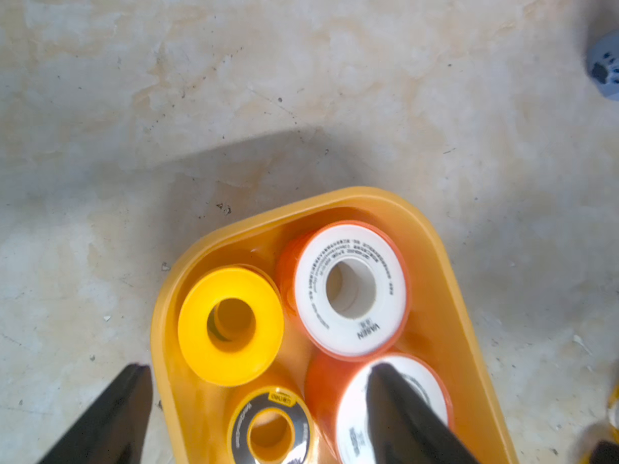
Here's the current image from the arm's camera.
Q1. Where does the storage box at <325, 198> sit relative to the end effector, in its frame, along all three axes?
A1. Right 3.1 cm, up 0.0 cm and forward 9.9 cm

